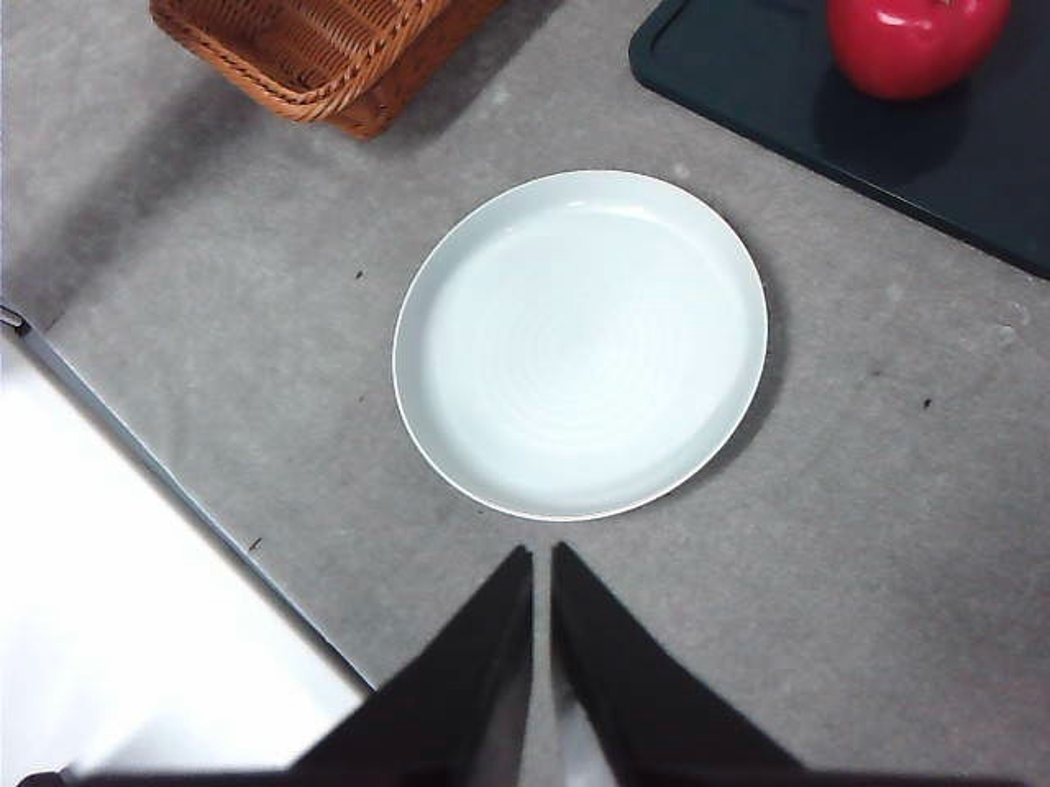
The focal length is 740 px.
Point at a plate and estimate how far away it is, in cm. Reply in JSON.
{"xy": [581, 332], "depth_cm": 37.5}
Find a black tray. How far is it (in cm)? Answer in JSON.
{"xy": [957, 159], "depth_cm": 35.4}
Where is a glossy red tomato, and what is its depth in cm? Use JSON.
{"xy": [898, 48], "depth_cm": 33.0}
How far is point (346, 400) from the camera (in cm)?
40.0
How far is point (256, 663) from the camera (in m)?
0.361
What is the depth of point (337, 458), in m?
0.389
